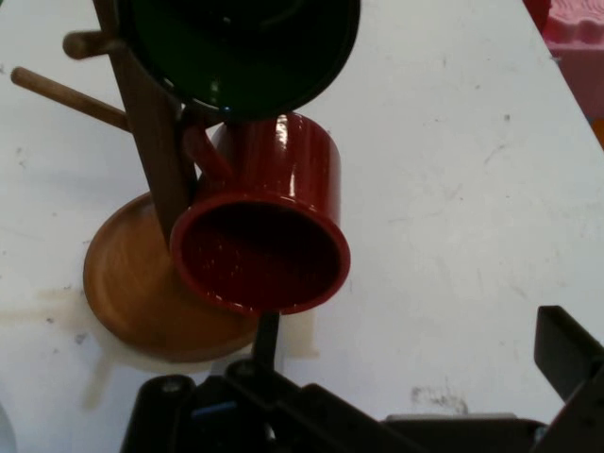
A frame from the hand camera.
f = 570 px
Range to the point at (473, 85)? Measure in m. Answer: about 0.555 m
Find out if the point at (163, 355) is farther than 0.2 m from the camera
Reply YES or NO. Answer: YES
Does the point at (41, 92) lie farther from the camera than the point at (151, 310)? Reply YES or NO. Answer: NO
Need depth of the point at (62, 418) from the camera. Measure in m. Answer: about 0.346 m
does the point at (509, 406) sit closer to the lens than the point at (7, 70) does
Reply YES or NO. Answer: YES
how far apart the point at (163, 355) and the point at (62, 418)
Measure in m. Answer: about 0.068 m
